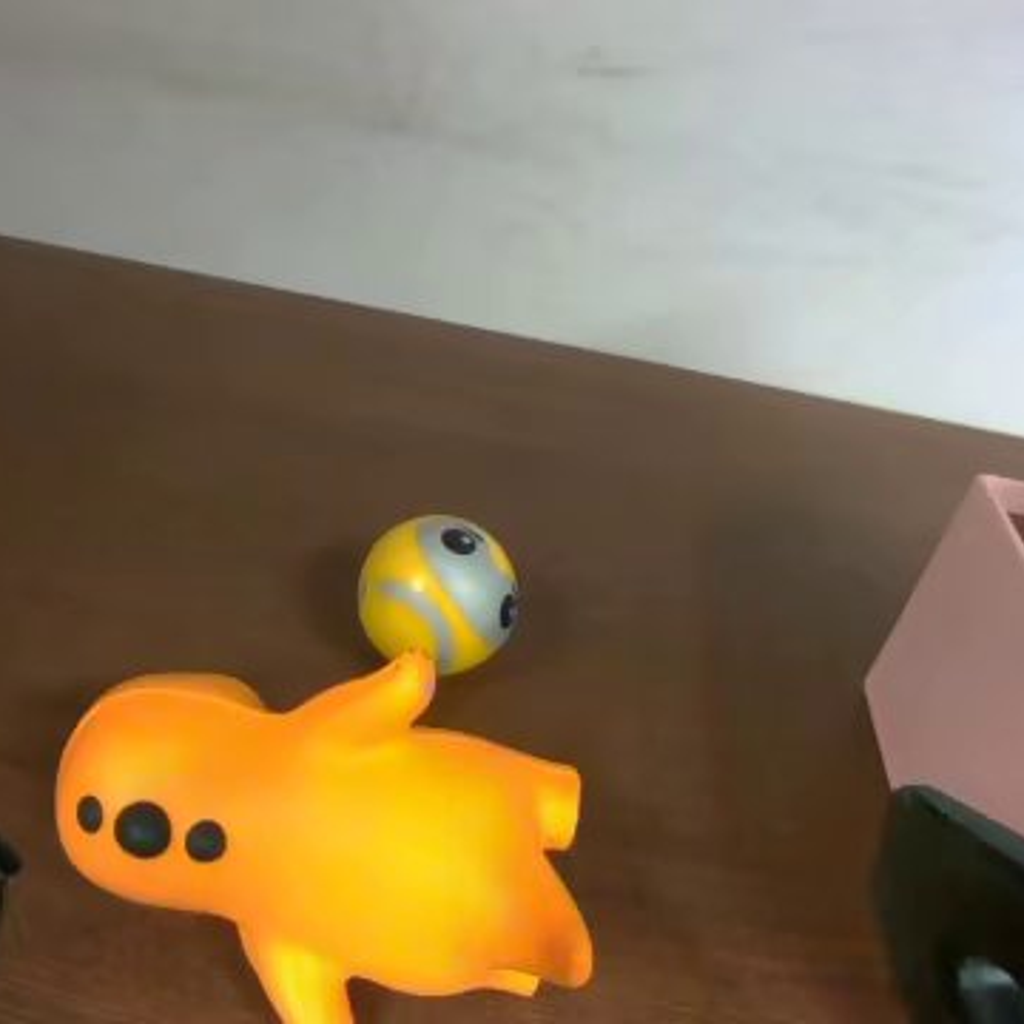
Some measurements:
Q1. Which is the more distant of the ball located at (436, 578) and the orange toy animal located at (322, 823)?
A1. the ball

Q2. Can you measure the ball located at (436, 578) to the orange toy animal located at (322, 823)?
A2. about 108 mm

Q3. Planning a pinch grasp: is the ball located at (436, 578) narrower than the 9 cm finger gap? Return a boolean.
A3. true

